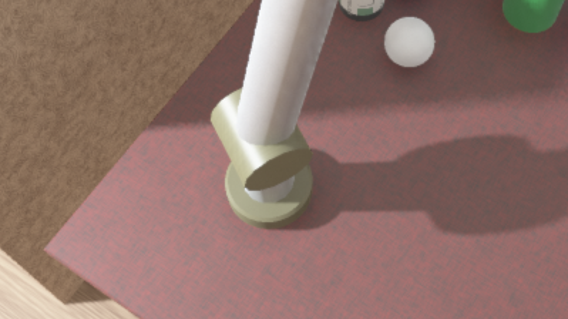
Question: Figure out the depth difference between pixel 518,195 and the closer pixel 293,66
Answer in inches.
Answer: 12.3

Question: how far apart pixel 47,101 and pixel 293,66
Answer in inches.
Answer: 29.1

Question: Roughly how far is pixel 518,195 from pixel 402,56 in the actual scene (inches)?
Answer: 9.2

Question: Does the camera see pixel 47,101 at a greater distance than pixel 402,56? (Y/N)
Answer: Y

